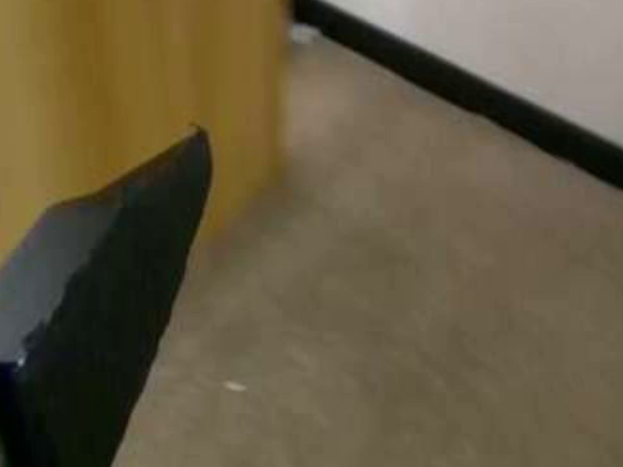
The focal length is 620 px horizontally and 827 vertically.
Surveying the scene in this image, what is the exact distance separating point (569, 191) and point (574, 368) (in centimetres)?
26.4

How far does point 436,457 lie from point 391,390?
7.8cm

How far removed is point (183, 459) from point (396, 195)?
40.1 centimetres

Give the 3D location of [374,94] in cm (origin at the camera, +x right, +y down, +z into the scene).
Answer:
(11.0, -17.8, 105.2)

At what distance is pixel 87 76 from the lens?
1.997 feet

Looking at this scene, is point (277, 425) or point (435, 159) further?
point (435, 159)

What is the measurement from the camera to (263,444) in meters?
0.673

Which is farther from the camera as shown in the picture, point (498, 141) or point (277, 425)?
point (498, 141)

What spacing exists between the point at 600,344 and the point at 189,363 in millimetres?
489

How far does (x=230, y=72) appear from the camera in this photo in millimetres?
769

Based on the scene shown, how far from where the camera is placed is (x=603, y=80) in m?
0.850

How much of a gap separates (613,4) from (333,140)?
0.440 metres

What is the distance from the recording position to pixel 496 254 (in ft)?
2.728

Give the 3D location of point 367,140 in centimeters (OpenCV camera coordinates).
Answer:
(9.0, -11.0, 97.5)

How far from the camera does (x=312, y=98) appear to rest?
3.406 ft

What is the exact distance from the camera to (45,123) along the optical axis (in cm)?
59.0

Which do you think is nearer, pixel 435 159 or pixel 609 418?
pixel 609 418

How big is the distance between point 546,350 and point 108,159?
51.7 centimetres

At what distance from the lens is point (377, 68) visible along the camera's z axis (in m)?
1.097

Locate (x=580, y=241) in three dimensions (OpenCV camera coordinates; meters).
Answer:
(0.382, 0.011, 0.843)

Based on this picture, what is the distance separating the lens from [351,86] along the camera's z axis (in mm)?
1062
